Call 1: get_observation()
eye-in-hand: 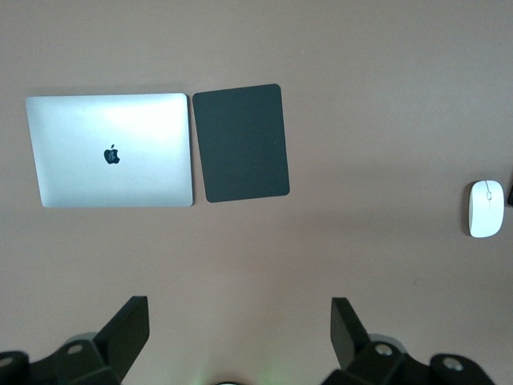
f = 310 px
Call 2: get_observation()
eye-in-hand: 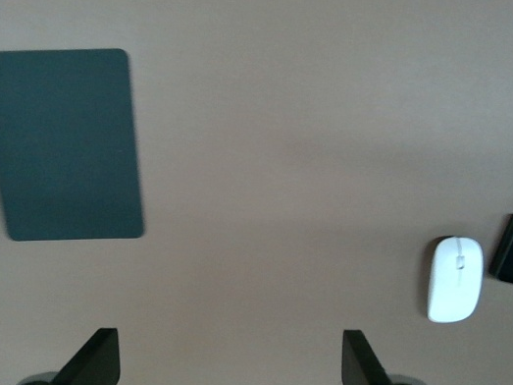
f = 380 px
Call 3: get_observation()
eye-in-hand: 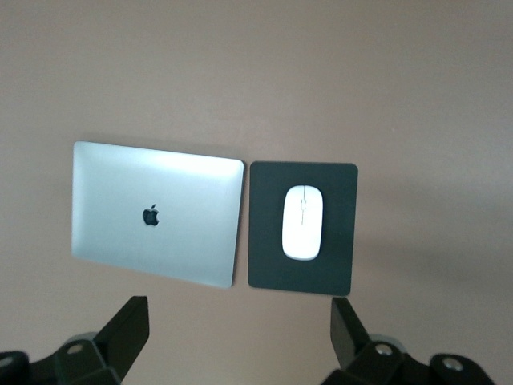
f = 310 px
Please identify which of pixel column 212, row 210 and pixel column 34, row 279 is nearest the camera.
pixel column 212, row 210
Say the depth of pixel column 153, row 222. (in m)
0.525 m
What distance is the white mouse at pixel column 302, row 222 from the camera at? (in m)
0.471 m
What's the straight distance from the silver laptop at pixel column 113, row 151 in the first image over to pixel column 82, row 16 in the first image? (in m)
0.241 m
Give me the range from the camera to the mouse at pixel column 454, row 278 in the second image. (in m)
0.447 m
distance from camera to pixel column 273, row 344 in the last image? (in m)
0.520 m
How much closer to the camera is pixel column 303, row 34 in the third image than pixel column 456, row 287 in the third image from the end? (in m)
0.187 m
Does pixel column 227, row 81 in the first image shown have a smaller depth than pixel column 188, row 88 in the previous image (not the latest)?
no
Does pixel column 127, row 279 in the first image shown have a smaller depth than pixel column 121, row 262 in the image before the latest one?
no
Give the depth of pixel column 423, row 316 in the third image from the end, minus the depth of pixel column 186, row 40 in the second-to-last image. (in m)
0.253 m
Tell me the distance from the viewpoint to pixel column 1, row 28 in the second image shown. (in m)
0.393 m
